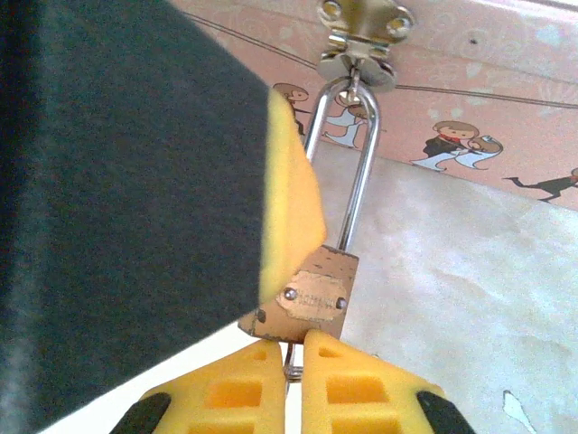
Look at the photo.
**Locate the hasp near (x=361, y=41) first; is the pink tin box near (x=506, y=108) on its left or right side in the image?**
right

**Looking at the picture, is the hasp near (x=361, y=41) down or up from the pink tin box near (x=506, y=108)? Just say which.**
up

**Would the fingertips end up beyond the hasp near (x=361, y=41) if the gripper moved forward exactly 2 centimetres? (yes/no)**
no

